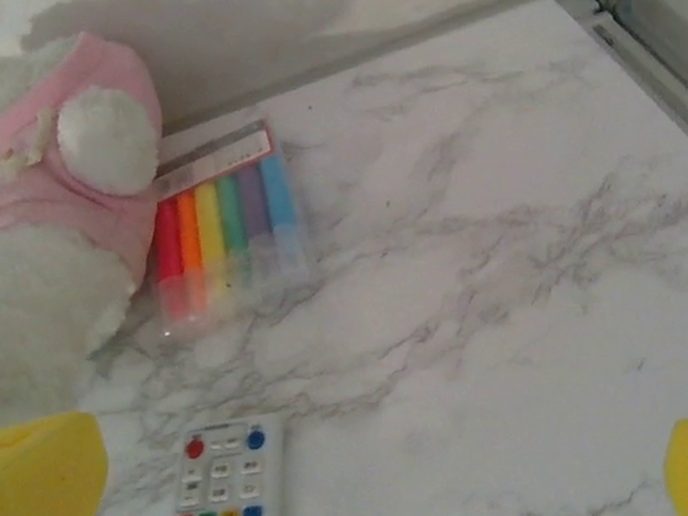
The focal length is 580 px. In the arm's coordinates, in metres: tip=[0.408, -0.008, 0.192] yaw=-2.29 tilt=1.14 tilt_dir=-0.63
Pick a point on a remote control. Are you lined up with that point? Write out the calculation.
Remote control: pixel (228, 486)
Spot straight below the gripper: below the picture
Error right in the picture ≈ -0.108 m
Error up in the picture ≈ 0.045 m
Picture right, in the arm's axes = (cos(yaw), sin(yaw)) = (cos(-2.29), sin(-2.29)) = (-0.659, -0.752)
Picture up, in the arm's axes = (-sin(yaw), cos(yaw)) = (0.752, -0.659)
Move = error right × picture right + error up × picture up = -0.108 × (-0.659, -0.752) + 0.045 × (0.752, -0.659) = (0.105, 0.052) m
Target = tip + move = (0.408, -0.008) + (0.105, 0.052) = (0.513, 0.044) m
Length of the move = √(0.105² + 0.052²) = 0.117 m
Lined up (within 0.02 m)? 0.117 ≥ 0.02, so no
